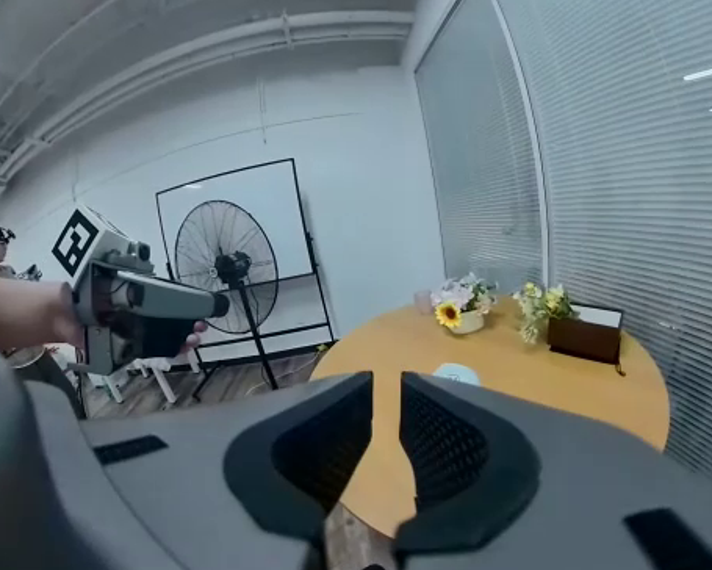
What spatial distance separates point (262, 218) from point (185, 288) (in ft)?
5.741

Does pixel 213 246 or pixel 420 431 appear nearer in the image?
pixel 420 431

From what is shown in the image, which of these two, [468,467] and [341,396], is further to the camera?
[341,396]

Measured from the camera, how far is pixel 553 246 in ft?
2.591

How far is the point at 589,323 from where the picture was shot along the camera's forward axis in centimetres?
45.5

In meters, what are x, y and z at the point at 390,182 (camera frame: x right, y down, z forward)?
(0.291, -0.905, 1.952)

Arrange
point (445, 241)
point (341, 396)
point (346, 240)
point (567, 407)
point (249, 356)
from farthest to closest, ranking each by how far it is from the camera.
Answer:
point (249, 356), point (346, 240), point (445, 241), point (567, 407), point (341, 396)

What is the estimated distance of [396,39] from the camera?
5.070 feet

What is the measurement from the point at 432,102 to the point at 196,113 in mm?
2181

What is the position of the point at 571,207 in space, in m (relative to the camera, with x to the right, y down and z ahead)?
(0.806, -0.278, 0.641)

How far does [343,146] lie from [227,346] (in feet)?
7.200

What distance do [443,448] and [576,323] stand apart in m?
0.691

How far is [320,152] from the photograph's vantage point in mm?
1890

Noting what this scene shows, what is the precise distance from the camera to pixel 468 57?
0.869m

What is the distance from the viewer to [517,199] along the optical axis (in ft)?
3.043

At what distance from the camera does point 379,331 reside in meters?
0.949

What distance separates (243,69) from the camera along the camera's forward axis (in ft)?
5.450

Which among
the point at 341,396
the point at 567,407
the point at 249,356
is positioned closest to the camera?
the point at 341,396

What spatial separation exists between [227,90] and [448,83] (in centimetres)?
199.7

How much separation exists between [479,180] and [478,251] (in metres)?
0.464

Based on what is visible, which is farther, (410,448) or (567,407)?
(567,407)

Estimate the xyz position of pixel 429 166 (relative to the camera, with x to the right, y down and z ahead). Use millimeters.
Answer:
(647, -1065, 1899)

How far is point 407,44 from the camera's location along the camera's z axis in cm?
143.2
